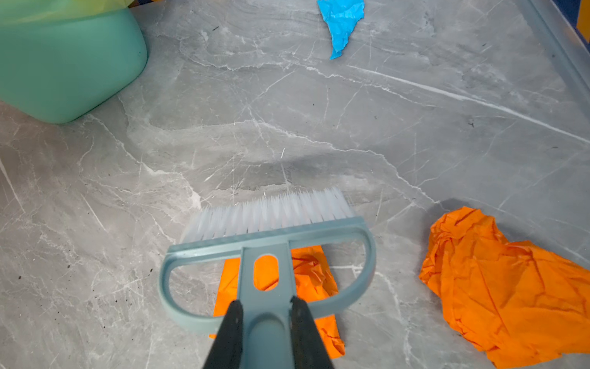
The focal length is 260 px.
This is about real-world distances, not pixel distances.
**Based on this photo, what's the distance between the spot at (x=261, y=248) and the spot at (x=396, y=147)?**
approx. 20.3 cm

**Based on this photo, what's the distance between the spot at (x=426, y=346) and the spot at (x=63, y=160)?**
approx. 44.0 cm

**Based on this photo, what's the distance between the spot at (x=561, y=105) and the spot at (x=23, y=119)?**
approx. 66.0 cm

**For this image, determine the depth of the spot at (x=396, y=147).**
approx. 27.2 cm

**what is distance of the spot at (x=561, y=105) to the camera**
approx. 26.9 cm

**is the spot at (x=64, y=218) nearer to camera compared to the spot at (x=261, y=248)
Yes or no?**
no

